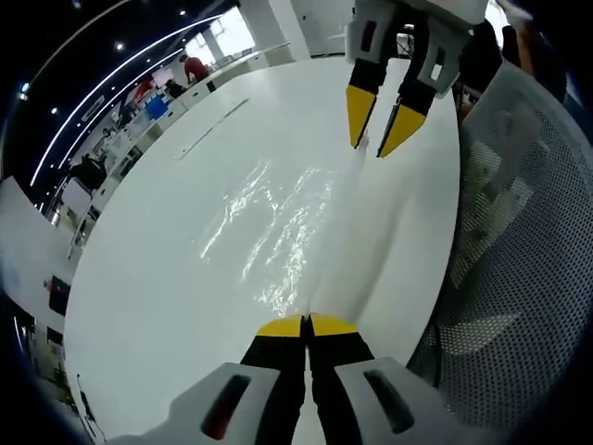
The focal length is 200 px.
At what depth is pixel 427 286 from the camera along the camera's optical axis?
141 millimetres

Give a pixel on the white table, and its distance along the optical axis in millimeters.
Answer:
(157,242), 284 millimeters

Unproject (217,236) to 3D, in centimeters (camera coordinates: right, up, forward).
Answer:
(-11.0, -1.8, 24.3)

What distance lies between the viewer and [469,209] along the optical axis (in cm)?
15.8

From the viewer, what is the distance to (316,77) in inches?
19.46

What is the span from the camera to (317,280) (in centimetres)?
17.7

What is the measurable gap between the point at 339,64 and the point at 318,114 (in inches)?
17.59

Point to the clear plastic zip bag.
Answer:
(292, 222)

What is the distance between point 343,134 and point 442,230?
0.666 feet

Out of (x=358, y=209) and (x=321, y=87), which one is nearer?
(x=358, y=209)

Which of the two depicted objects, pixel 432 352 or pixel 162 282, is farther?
pixel 162 282

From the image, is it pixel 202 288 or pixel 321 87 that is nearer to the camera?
pixel 202 288

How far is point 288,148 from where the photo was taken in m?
0.299

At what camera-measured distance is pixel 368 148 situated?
0.816ft

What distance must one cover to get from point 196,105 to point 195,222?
3.278 ft

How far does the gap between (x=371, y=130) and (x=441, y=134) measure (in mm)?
119

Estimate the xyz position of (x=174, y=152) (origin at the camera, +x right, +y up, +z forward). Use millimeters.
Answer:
(-403, 226, 504)

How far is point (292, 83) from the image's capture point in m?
0.508

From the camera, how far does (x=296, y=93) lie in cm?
44.2
